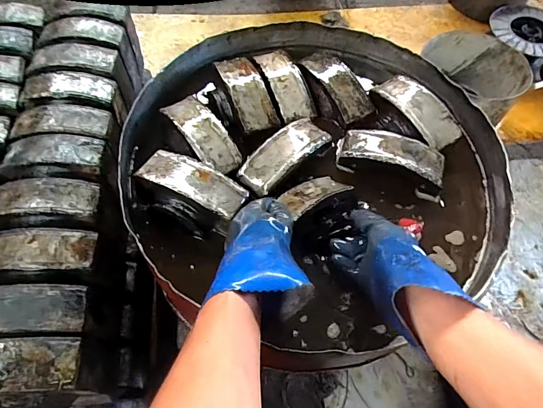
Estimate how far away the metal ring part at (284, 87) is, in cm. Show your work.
Edges: (271, 52), (304, 118)
Real size across the view ≈ 12.5 cm
Size in pixels = √((304 - 271)² + (118 - 52)²) = 74 px
Focal length ≈ 380 px
Distance = focal length × real size / size in pixels = 380 × 12.5 / 74 = 64.2 cm
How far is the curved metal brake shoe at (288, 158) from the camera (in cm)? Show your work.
Edges: (245, 185), (317, 126)
Real size across the view ≈ 14.1 cm
Size in pixels = √((317 - 245)² + (185 - 126)²) = 93 px
Distance = focal length × real size / size in pixels = 380 × 14.1 / 93 = 57.6 cm
